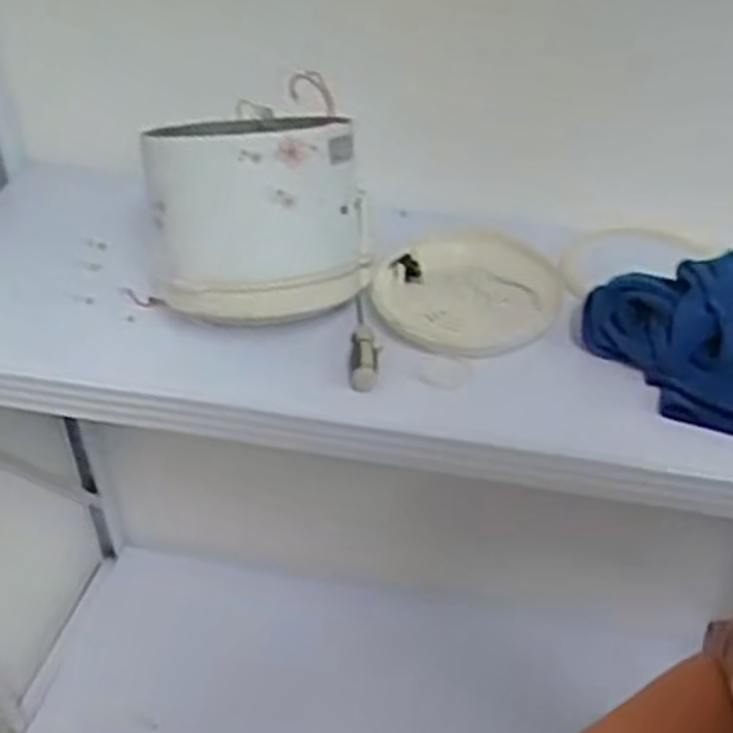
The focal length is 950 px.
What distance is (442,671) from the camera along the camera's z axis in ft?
6.670

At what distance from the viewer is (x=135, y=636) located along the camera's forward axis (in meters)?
1.897

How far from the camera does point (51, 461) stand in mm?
1688

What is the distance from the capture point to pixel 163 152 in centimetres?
92.4

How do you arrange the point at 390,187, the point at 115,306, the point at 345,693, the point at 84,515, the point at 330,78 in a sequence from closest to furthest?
the point at 330,78, the point at 115,306, the point at 390,187, the point at 84,515, the point at 345,693

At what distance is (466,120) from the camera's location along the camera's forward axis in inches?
42.60

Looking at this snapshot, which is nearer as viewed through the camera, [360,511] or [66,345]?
[66,345]

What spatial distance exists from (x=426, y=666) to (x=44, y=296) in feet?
4.168

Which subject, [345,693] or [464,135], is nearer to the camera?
[464,135]

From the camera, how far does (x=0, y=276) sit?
1.158 meters

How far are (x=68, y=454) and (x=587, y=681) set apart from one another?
1213 mm

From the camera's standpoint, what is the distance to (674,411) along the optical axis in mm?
911

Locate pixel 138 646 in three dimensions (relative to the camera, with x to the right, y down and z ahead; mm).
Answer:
(-457, 562, 1902)

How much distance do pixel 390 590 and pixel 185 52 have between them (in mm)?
1183

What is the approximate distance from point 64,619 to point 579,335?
128.1 centimetres

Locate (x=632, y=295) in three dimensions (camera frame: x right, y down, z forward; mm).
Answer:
(267, -72, 945)

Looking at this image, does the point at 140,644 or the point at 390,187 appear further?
the point at 140,644

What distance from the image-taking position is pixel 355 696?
79.58 inches

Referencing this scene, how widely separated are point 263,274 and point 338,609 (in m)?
1.085

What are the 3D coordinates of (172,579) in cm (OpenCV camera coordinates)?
(-38.9, 42.6, 190.1)

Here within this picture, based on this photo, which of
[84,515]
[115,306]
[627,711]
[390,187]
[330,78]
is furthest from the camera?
[84,515]

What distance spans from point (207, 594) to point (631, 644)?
93.5 cm

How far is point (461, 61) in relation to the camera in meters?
0.944
